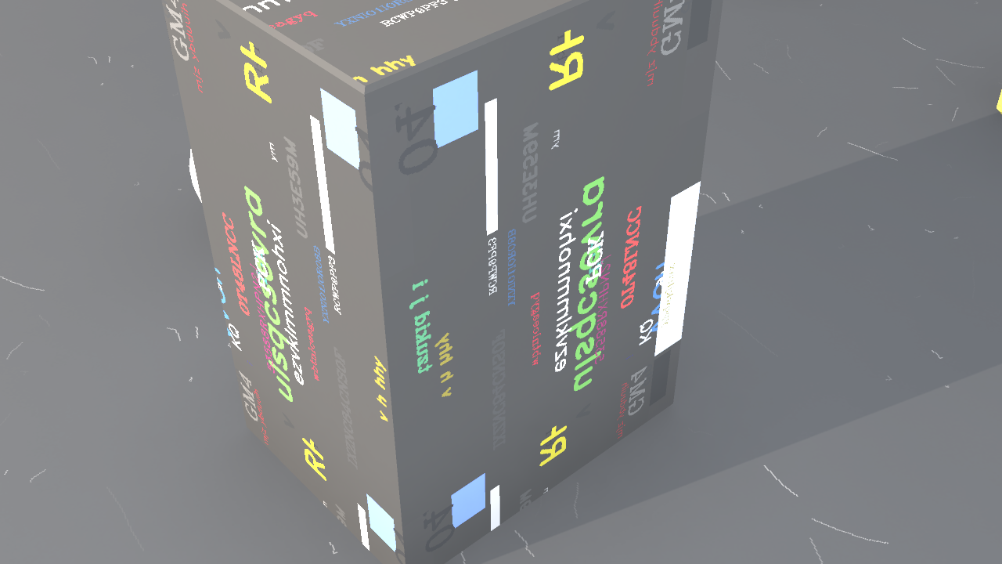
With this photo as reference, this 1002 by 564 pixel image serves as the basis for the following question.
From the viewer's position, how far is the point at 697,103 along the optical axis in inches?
9.16

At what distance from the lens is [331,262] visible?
0.206 m

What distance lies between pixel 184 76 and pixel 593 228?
8.2 cm

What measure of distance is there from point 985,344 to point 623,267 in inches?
4.72

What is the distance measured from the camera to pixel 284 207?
0.694 ft

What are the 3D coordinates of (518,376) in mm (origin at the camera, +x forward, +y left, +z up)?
(236, -4, -19)

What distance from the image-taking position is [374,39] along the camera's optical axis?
18.4cm

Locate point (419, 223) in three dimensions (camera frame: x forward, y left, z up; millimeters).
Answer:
(194, 13, 10)

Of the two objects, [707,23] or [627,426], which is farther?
[627,426]

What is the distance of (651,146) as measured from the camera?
0.229 metres

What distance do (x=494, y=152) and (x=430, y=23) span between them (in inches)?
0.95

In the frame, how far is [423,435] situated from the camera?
0.224m

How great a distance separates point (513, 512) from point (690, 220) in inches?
2.94

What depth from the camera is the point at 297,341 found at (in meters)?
0.234

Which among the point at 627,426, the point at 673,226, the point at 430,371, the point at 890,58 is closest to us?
the point at 430,371

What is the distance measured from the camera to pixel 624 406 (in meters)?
0.272

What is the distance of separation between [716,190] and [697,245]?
29mm

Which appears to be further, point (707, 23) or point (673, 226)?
point (673, 226)

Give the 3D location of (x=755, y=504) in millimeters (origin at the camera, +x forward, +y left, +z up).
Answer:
(265, -57, -50)

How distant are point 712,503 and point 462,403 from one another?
0.236 feet

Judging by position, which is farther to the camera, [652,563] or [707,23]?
[652,563]

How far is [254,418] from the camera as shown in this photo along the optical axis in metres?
0.276

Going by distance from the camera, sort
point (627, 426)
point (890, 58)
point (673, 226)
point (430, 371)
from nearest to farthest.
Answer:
point (430, 371), point (673, 226), point (627, 426), point (890, 58)
